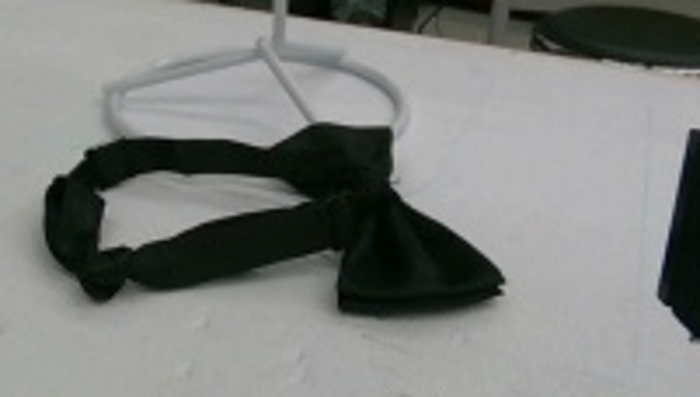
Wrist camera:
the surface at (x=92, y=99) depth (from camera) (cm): 33.9
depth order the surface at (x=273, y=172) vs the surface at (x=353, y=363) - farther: surface at (x=273, y=172)
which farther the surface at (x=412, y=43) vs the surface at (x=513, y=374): surface at (x=412, y=43)
